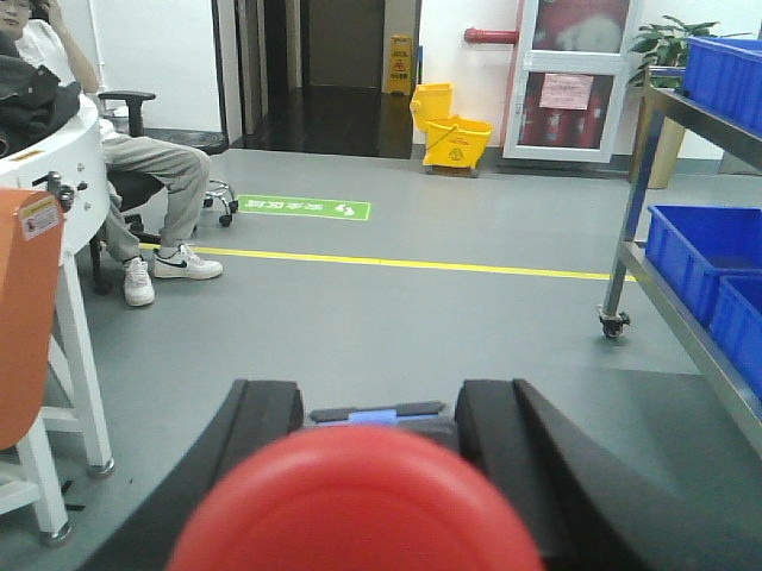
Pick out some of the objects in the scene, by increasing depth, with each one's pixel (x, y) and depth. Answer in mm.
- orange plastic panel: [31, 223]; 1003 mm
- black bag: [33, 104]; 1255 mm
- white table: [74, 152]; 1259 mm
- metal shelf rack: [729, 386]; 1300 mm
- blue plastic bin: [736, 324]; 1349 mm
- blue plastic bin: [723, 75]; 1472 mm
- blue plastic bin: [692, 246]; 1591 mm
- white sneaker: [138, 289]; 2239 mm
- black office chair: [135, 189]; 2323 mm
- white sneaker: [185, 262]; 2435 mm
- yellow mop bucket: [430, 101]; 3724 mm
- red pipe: [473, 35]; 3728 mm
- yellow mop bucket: [454, 142]; 3768 mm

